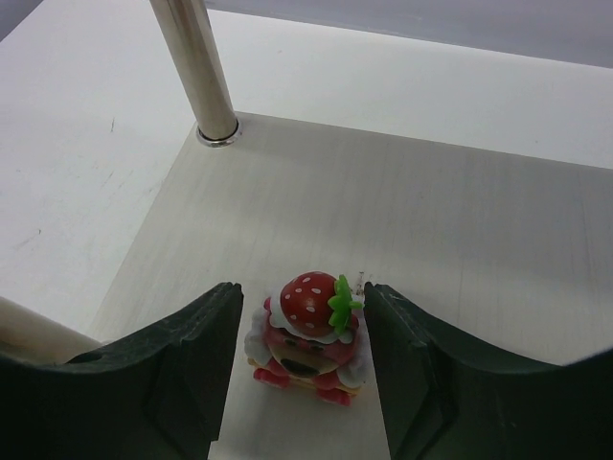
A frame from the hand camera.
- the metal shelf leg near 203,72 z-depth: 20.2 centimeters.
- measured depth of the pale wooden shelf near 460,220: 20.9 centimeters.
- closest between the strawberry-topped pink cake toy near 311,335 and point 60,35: The strawberry-topped pink cake toy near 311,335.
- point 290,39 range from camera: 39.7 centimeters.
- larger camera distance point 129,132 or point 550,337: Point 129,132.
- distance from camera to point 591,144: 31.2 centimeters.
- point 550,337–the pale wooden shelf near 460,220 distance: 7.1 centimeters.
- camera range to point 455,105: 34.0 centimeters.
